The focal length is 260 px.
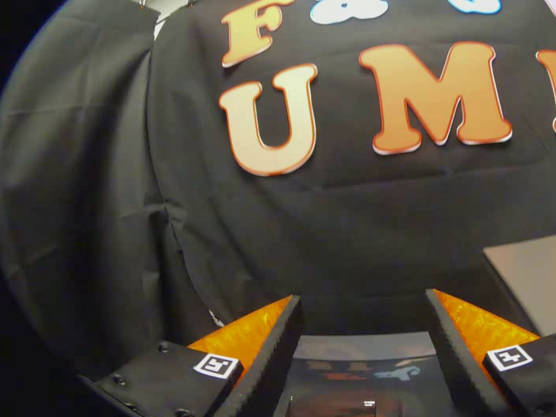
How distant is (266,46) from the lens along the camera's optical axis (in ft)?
2.26

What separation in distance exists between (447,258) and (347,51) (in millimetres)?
721

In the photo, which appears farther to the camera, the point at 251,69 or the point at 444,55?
the point at 251,69

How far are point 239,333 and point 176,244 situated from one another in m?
0.83

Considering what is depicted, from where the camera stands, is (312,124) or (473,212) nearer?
(473,212)

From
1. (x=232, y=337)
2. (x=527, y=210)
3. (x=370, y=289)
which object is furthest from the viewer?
(x=370, y=289)

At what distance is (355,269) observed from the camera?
0.70 metres

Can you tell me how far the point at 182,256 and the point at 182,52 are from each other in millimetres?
893

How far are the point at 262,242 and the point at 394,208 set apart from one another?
42.3cm

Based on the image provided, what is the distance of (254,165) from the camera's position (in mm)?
764

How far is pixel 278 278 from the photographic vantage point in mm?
829

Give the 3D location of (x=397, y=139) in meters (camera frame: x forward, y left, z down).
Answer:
(0.563, -0.284, -0.194)

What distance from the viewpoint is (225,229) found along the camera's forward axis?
0.88 metres

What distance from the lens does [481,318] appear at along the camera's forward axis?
84mm

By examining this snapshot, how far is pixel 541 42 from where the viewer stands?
29.0 centimetres

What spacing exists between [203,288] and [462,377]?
3.001ft

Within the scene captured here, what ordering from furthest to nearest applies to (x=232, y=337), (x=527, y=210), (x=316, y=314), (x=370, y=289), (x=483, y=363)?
(x=316, y=314)
(x=370, y=289)
(x=527, y=210)
(x=232, y=337)
(x=483, y=363)

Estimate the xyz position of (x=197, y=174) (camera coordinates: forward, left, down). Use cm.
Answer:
(86.8, 28.6, -12.5)

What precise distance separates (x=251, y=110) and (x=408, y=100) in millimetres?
450

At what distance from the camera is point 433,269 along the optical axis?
1.949ft

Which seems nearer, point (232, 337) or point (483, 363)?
point (483, 363)

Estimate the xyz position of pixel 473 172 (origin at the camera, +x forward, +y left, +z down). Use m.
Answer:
(0.494, -0.467, -0.100)

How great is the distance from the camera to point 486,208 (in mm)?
497
